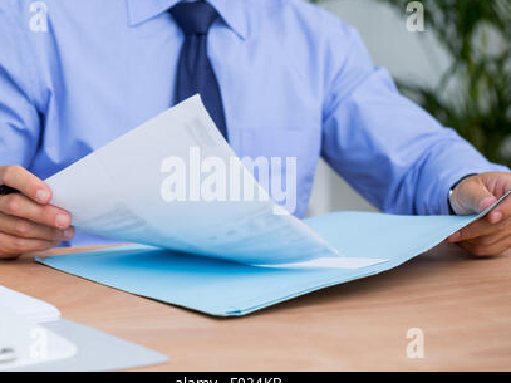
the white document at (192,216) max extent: 236 millimeters
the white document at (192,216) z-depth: 871 millimeters
